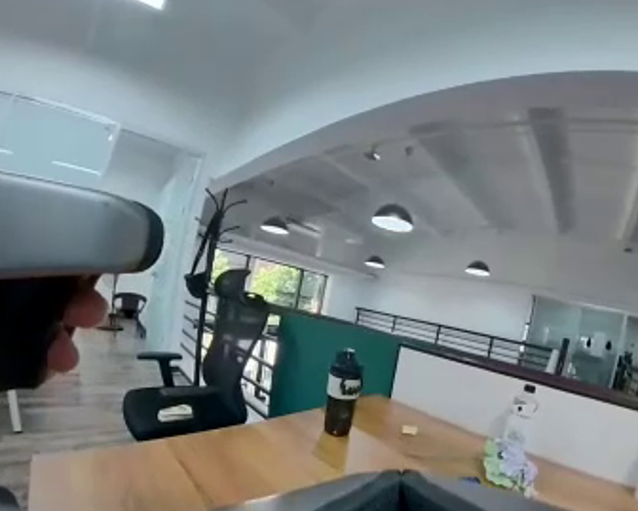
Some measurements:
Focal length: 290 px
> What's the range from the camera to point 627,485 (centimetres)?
29.0
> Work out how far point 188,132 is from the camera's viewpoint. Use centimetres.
310.0
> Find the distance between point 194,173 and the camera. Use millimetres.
3292
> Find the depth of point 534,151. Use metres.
2.932
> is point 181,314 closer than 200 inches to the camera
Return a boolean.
true
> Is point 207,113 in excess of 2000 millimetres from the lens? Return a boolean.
true
